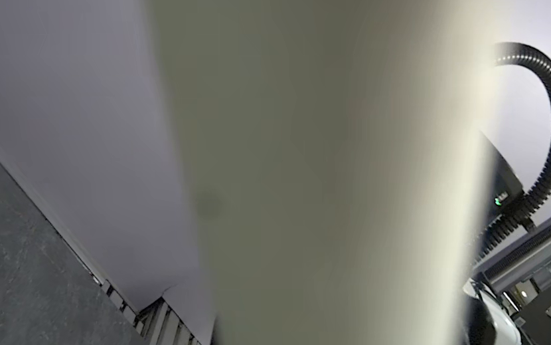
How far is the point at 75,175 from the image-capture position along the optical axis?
68.1cm

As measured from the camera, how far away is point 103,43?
63.4 cm

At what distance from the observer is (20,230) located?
0.589m

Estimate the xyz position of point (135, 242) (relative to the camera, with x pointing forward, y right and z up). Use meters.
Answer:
(0.719, -0.199, -0.088)

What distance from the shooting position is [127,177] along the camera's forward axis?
2.267 feet

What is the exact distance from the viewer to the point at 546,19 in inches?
24.96

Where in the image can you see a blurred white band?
(328, 108)

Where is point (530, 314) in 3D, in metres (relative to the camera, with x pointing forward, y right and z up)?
(0.808, 0.461, -0.233)

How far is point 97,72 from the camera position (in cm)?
64.5

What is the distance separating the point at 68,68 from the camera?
25.23 inches

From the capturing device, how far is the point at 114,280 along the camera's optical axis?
72.5 cm
